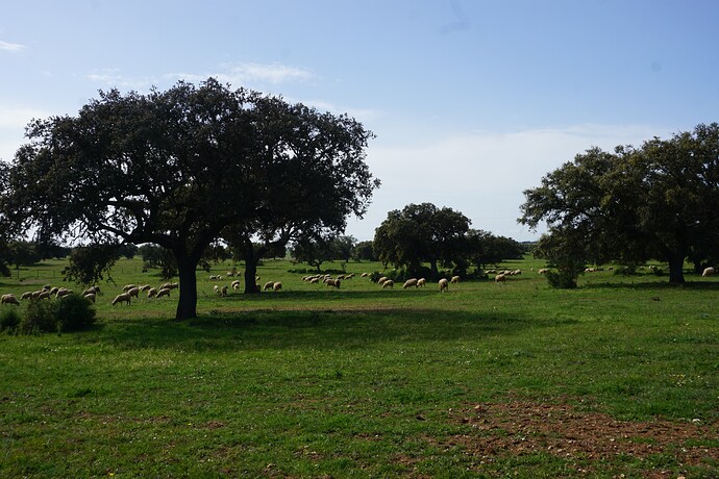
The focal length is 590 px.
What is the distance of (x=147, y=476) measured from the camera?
7.21 m

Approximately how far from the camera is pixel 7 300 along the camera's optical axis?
132 ft

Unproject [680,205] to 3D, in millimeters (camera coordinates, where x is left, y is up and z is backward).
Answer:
(-20461, 2156, -37719)

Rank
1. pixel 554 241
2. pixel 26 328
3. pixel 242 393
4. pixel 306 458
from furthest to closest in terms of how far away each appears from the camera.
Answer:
pixel 554 241
pixel 26 328
pixel 242 393
pixel 306 458

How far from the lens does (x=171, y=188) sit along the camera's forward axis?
25.4 metres

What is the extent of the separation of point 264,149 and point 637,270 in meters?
48.3

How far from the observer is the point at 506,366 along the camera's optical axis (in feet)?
44.1

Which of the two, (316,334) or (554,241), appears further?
(554,241)

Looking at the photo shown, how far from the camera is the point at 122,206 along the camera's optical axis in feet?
82.3

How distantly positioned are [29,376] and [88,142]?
12436 millimetres

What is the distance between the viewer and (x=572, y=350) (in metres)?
15.2

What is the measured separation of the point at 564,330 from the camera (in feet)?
62.8

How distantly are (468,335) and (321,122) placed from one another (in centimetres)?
1258

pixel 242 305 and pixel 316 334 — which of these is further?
pixel 242 305

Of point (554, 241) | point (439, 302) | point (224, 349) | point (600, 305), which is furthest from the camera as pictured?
point (554, 241)

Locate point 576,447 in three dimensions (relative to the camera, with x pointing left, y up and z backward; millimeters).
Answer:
(-2847, -2724, -7766)

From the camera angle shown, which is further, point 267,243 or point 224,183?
point 267,243

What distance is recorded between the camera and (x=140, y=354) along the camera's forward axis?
1672 cm

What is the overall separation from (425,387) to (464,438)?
3155mm

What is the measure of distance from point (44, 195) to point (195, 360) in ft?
40.3

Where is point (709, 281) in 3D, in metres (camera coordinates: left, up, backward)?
(-25.07, -3.03, -42.50)

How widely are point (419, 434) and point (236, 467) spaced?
261 cm

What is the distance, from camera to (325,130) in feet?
87.0
